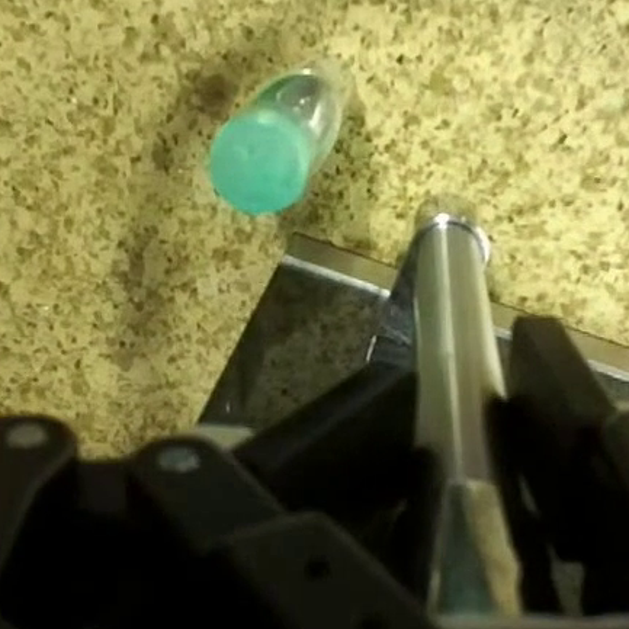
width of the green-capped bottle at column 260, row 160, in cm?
Something like 2.4 cm.
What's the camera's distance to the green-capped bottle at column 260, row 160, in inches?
It's 9.6 in away.
